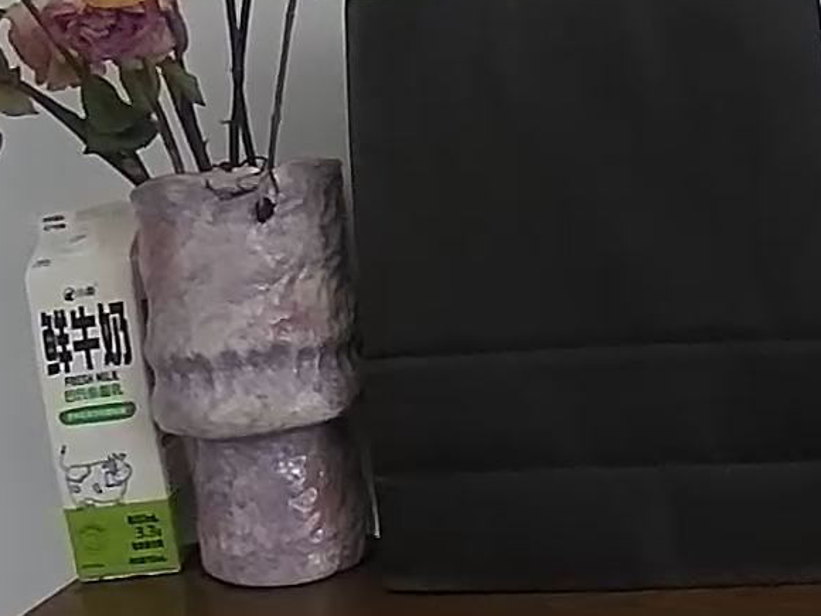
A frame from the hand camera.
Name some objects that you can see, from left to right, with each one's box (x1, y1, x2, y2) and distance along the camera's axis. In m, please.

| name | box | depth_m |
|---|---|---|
| green white milk carton | [25, 203, 187, 581] | 0.626 |
| stone flower vase | [133, 159, 368, 586] | 0.551 |

